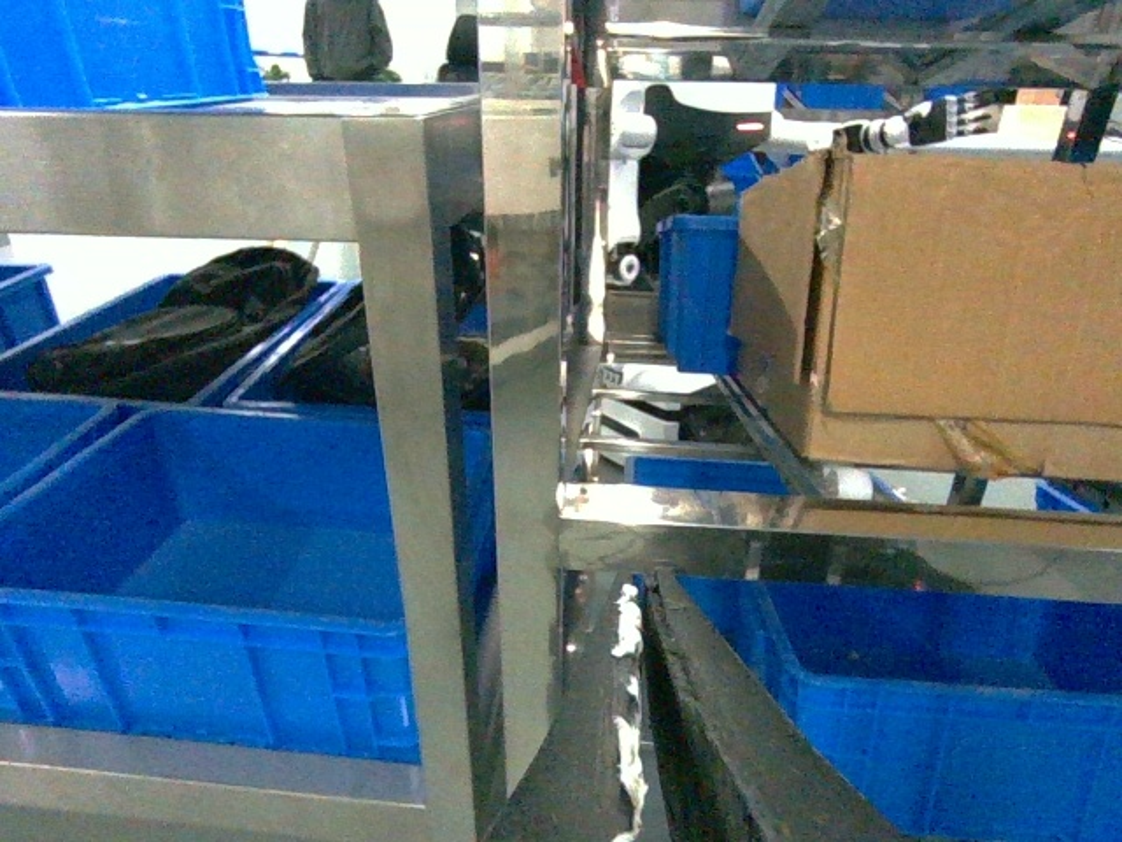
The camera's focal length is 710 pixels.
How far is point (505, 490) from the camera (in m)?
0.41
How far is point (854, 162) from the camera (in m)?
0.41
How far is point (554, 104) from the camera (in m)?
0.32
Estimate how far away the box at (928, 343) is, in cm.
43.6
